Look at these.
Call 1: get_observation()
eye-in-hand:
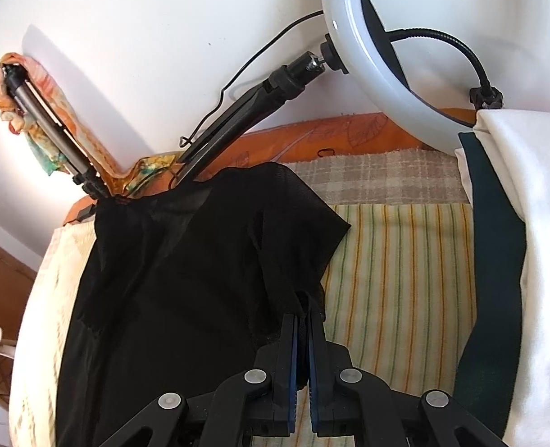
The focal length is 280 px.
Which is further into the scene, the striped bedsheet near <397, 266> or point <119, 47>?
Point <119, 47>
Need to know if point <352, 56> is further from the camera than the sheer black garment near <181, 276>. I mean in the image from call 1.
No
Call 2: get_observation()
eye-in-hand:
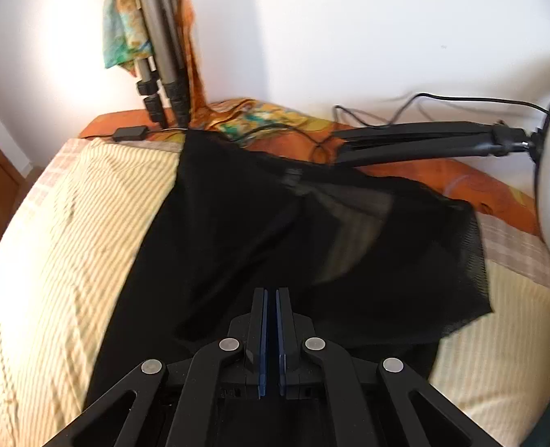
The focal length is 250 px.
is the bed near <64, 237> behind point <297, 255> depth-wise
Yes
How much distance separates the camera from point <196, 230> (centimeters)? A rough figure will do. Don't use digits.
Eighteen centimetres
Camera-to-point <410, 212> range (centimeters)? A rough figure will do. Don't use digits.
Eighteen centimetres
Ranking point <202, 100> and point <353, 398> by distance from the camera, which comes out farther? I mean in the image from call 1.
Point <202, 100>
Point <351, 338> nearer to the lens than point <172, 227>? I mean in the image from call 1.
Yes
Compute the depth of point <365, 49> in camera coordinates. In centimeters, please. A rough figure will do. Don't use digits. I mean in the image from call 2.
Eighteen centimetres
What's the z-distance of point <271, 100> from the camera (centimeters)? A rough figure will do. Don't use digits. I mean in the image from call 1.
Twenty-two centimetres
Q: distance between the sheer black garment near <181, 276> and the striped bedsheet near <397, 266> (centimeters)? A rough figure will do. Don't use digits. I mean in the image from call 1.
Sixteen centimetres
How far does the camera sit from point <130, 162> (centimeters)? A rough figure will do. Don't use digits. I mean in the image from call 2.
Twenty-five centimetres
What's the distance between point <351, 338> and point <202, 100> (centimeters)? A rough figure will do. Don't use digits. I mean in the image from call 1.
Twenty-nine centimetres
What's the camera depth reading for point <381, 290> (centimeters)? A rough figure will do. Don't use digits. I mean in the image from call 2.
Fifteen centimetres
